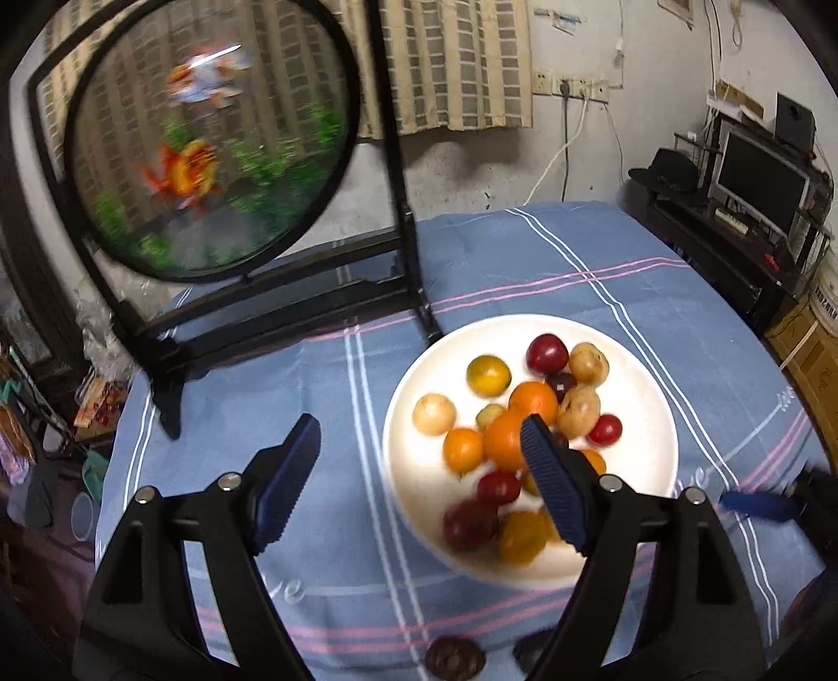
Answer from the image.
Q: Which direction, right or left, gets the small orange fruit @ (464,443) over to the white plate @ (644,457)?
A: right
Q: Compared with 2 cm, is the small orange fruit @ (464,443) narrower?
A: No
